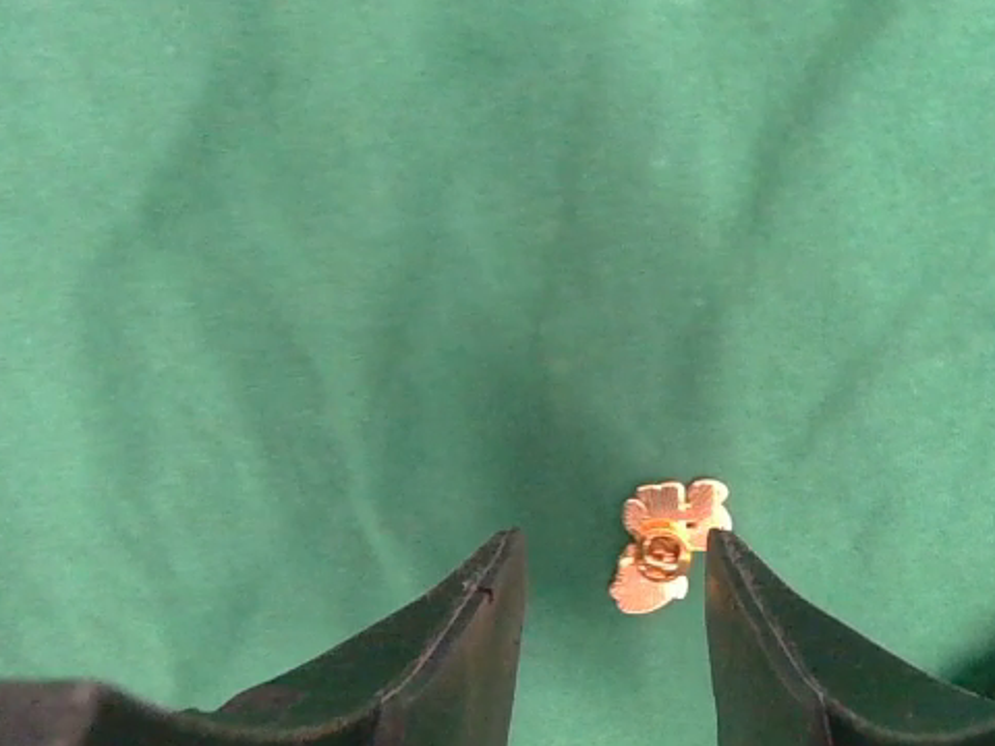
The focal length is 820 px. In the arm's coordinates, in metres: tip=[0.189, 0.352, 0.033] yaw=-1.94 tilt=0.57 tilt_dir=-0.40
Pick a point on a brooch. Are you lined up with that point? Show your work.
Brooch: pixel (672, 517)
Spot straight below the gripper: (612, 519)
Offset right in the image ~ 0.012 m
Offset up in the image ~ 0.000 m
Image right, in the arm's axes = (cos(yaw), sin(yaw)) = (cos(-1.94), sin(-1.94)) = (-0.361, -0.933)
Image up, in the arm's axes = (-sin(yaw), cos(yaw)) = (0.933, -0.361)
Move = offset right * image right + offset up * image up = 0.012 * (-0.361, -0.933) + 0.000 * (0.933, -0.361) = (-0.004, -0.011) m
New position = tip + move = (0.189, 0.352) + (-0.004, -0.011) = (0.185, 0.341) m
Distance to move = sqrt((-0.004)**2 + (-0.011)**2) = 0.012 m
Lined up (within 0.02 m)? 0.012 < 0.02, so yes
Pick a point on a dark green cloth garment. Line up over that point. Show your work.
Dark green cloth garment: pixel (378, 253)
Spot straight below the gripper: (612, 519)
Offset right in the image ~ -0.041 m
Offset up in the image ~ 0.052 m
Image right, in the arm's axes = (cos(yaw), sin(yaw)) = (cos(-1.94), sin(-1.94)) = (-0.361, -0.933)
Image up, in the arm's axes = (-sin(yaw), cos(yaw)) = (0.933, -0.361)
Move = offset right * image right + offset up * image up = -0.041 * (-0.361, -0.933) + 0.052 * (0.933, -0.361) = (0.063, 0.019) m
New position = tip + move = (0.189, 0.352) + (0.063, 0.019) = (0.252, 0.371) m
Distance to move = sqrt(0.063**2 + 0.019**2) = 0.066 m
Lined up before the move (within 0.02 m)? 0.066 >= 0.02, so no
